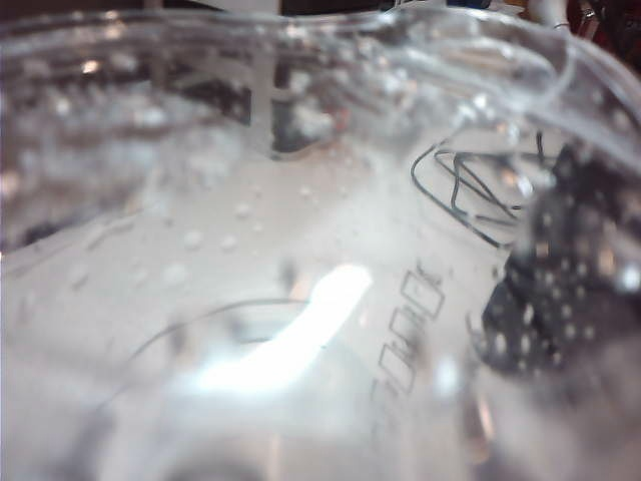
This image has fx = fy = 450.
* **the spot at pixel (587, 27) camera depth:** 76.8 cm
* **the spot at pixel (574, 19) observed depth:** 76.9 cm
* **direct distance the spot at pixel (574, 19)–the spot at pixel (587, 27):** 2.6 cm
